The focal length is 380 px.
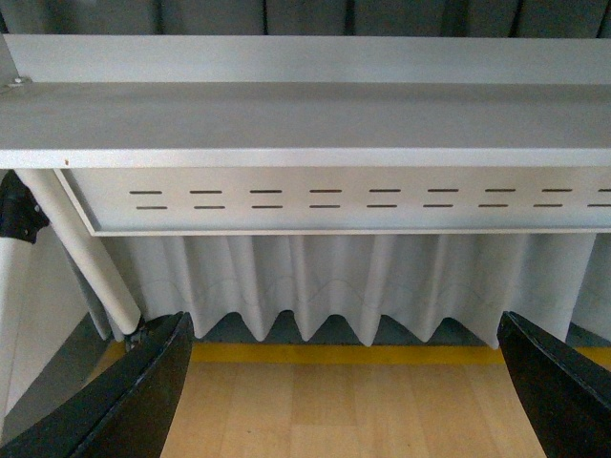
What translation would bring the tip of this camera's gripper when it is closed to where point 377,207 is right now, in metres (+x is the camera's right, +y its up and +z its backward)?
(0.095, 0.060, -0.446)

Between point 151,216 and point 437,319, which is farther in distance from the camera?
point 437,319

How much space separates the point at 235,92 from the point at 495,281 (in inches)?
22.71

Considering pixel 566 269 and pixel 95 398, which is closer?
pixel 95 398

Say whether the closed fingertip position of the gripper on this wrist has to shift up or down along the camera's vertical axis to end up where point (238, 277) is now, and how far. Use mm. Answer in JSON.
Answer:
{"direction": "down", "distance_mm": 64}

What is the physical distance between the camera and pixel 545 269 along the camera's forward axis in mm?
722

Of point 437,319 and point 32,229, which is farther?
point 437,319

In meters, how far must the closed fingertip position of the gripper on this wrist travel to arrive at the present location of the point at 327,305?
0.716

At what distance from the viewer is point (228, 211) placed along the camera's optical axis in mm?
556

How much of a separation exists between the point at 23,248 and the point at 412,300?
0.691 metres

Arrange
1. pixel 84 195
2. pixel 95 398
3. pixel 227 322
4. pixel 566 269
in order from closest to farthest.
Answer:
pixel 95 398
pixel 84 195
pixel 566 269
pixel 227 322

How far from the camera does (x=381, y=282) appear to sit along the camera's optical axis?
0.743m

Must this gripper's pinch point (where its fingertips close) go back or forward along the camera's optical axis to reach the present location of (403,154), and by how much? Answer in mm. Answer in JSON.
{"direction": "forward", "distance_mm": 269}

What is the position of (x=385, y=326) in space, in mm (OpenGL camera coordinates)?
(173, -200, -826)

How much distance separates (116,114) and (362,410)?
0.634 m

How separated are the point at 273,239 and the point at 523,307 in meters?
0.507

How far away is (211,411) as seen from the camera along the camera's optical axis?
0.712 meters

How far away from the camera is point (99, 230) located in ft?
1.820

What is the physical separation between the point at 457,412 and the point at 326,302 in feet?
1.042

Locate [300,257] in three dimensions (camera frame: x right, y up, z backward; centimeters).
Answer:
(-1.0, -4.4, -74.1)

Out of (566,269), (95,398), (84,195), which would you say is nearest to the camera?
(95,398)

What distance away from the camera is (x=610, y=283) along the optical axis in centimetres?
71.8

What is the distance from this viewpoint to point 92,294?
2.486 ft

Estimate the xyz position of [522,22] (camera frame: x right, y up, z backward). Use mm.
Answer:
(311, 304, -540)

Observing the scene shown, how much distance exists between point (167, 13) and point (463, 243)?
25.42 inches

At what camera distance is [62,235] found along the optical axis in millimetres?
556

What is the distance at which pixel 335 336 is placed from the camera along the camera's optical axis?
81.9cm
